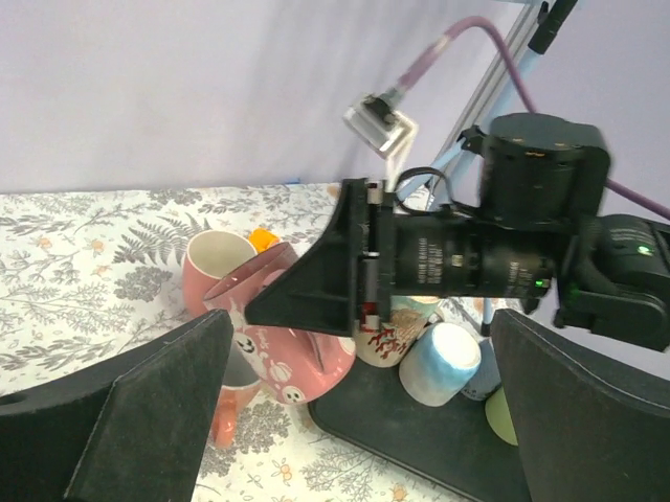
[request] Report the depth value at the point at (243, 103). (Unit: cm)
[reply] Close to 69.3 cm.
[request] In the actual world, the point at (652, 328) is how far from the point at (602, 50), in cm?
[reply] Roughly 68.4 cm in a straight line.
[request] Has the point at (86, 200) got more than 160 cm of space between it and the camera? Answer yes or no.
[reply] no
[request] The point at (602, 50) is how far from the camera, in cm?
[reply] Estimated at 73.6 cm.
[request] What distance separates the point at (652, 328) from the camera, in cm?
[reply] Depth: 24.7 cm.
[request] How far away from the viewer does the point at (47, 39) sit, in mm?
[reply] The depth is 519 mm.
